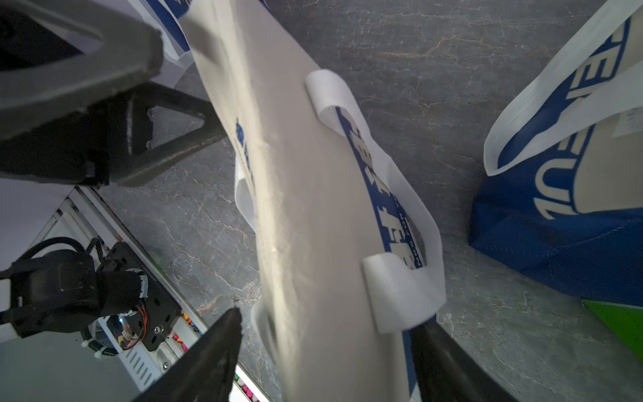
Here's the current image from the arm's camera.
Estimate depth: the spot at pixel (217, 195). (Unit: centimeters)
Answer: The camera is 41.0 centimeters from the spot at pixel (217, 195).
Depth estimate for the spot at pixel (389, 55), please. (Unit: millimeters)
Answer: Around 398 millimeters.
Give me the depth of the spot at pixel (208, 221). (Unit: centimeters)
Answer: 40.0 centimeters from the camera.
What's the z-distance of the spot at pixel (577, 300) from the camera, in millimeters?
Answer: Depth: 249 millimeters.
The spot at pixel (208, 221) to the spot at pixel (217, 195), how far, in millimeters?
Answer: Around 45 millimeters.
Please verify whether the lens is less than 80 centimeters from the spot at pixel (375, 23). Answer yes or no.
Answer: Yes.
